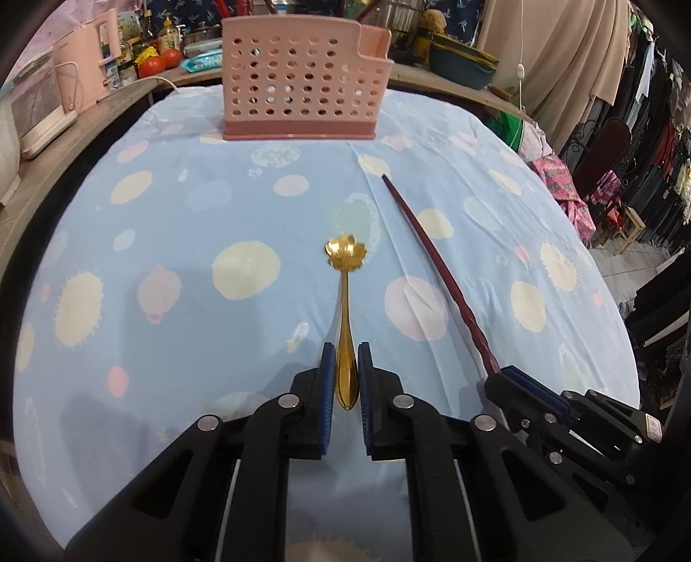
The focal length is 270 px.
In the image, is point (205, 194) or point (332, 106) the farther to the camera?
point (332, 106)

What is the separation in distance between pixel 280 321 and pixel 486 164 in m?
0.339

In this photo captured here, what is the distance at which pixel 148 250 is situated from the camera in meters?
0.160

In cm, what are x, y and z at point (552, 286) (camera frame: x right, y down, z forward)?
(20.2, 0.6, 20.3)

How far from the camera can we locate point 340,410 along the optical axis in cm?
12.8

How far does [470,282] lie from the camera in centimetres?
18.8

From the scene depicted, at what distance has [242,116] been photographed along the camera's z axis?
23.3 centimetres

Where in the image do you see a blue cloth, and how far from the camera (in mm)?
(182,242), 169 mm

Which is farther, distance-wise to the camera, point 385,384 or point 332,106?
point 332,106

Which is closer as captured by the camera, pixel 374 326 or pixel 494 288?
pixel 374 326

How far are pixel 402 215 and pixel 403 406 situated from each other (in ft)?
0.555

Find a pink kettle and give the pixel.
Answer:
[93, 56]

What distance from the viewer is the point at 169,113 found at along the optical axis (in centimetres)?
28.7

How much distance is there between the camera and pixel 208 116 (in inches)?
11.10

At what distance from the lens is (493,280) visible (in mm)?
192

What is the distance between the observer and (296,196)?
0.210 m

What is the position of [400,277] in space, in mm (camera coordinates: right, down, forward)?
(37, -2, 180)

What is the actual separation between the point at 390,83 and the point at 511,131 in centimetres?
52.7

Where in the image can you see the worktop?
(38, 191)

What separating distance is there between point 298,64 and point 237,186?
0.459 ft
